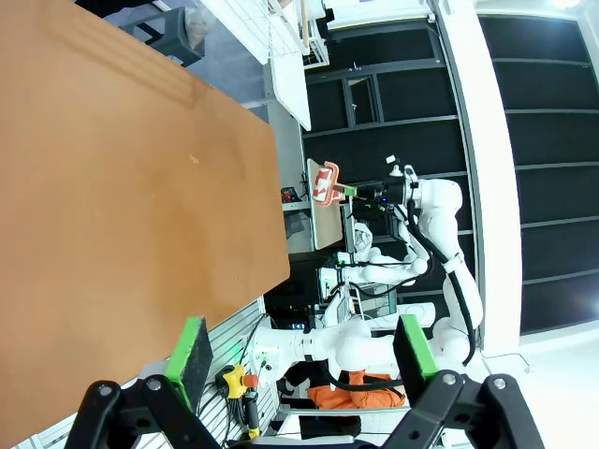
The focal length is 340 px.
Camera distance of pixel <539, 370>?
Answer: It's about 103.8 in away.
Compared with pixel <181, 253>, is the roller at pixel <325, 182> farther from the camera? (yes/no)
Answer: Yes
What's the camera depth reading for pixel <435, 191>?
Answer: Around 36.9 in.
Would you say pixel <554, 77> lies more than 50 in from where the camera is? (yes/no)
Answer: Yes
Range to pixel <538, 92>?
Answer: 113.9 in from the camera.
